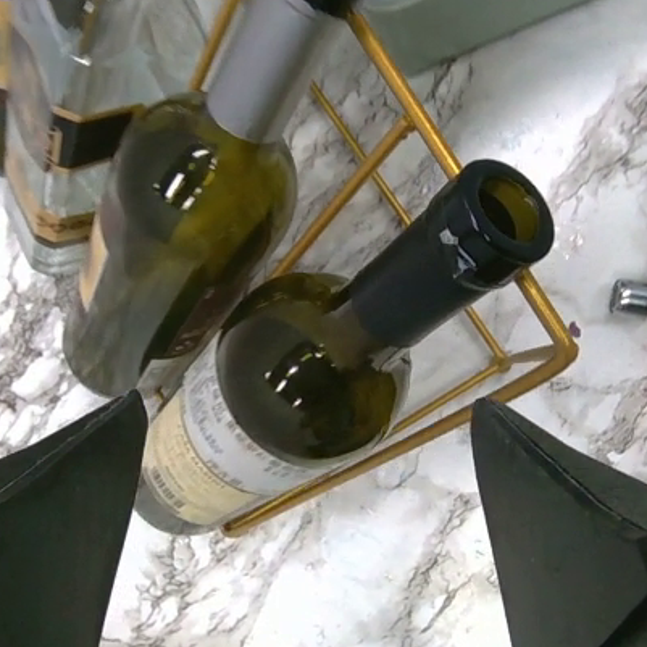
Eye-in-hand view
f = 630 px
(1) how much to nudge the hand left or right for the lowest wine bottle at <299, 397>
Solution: 0.5 centimetres left, roughly.
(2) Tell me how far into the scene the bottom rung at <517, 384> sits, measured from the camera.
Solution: Estimated at 19.2 centimetres.
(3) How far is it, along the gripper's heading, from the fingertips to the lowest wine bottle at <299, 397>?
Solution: Around 3.7 centimetres forward.
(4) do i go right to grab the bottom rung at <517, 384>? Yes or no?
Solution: Yes.
